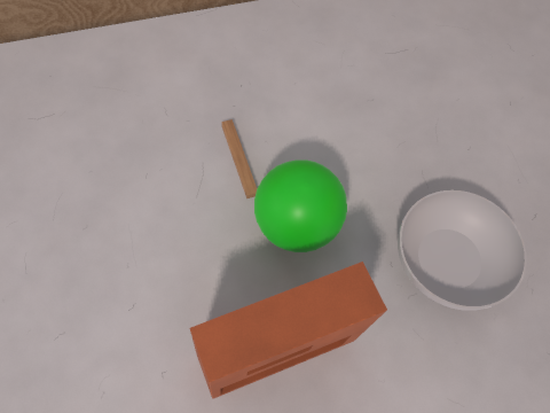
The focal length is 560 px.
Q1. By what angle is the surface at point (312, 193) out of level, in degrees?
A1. 11 deg

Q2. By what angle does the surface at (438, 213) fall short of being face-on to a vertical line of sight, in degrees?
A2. 38 deg

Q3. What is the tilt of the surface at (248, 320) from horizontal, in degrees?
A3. 0 deg

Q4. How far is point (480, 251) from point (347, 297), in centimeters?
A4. 16 centimetres

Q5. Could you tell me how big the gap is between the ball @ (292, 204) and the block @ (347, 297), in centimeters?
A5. 3 centimetres

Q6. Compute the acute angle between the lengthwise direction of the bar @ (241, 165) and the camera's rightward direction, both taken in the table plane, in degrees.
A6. 71 deg

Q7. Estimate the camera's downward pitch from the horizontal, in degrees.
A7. 65 deg

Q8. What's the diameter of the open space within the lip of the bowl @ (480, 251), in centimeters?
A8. 9 centimetres

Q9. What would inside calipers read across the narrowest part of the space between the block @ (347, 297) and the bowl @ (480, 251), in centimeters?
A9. 5 centimetres

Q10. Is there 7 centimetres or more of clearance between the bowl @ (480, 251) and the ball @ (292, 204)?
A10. no

